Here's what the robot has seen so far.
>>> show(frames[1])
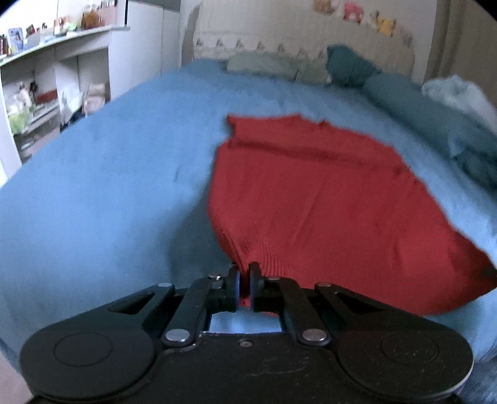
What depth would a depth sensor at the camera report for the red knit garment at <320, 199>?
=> About 32.0 centimeters.
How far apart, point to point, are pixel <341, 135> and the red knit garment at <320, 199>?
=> About 31.4 centimeters.
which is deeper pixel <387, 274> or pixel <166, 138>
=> Pixel <166, 138>.
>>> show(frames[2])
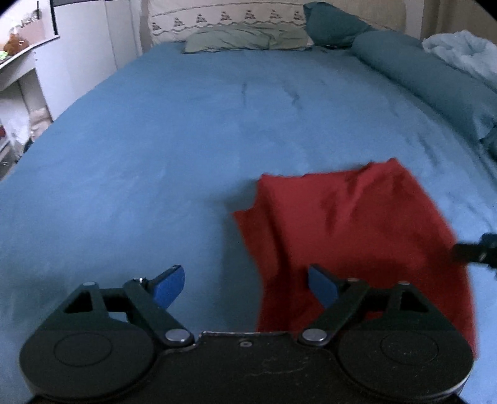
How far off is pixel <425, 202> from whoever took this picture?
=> About 21.8 centimeters.
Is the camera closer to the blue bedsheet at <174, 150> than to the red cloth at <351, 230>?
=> Nope.
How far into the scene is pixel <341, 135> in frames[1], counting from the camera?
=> About 53.4 centimeters.
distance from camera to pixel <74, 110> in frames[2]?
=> About 48.2 centimeters.
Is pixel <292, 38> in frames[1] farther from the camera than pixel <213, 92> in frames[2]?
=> Yep.
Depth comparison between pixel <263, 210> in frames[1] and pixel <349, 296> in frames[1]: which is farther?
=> Pixel <263, 210> in frames[1].
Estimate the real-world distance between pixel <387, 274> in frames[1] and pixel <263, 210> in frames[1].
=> About 17.7 centimeters.
